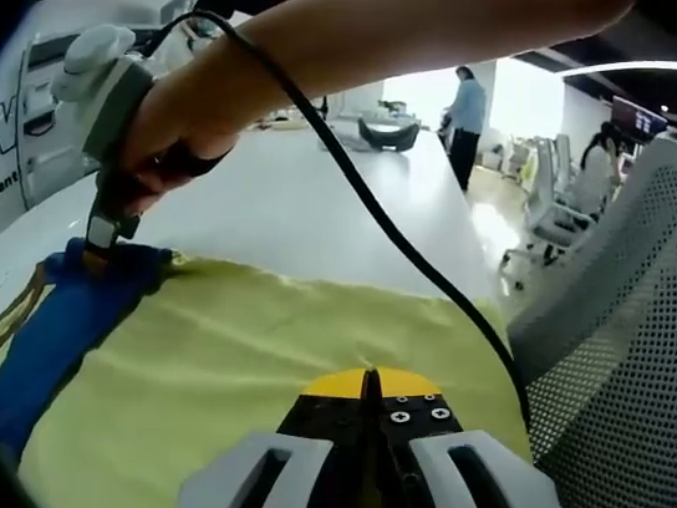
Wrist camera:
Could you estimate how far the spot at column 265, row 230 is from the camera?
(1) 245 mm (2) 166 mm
1
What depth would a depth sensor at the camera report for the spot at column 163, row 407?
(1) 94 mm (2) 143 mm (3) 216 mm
1
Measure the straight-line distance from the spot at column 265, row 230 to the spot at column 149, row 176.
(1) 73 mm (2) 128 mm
2
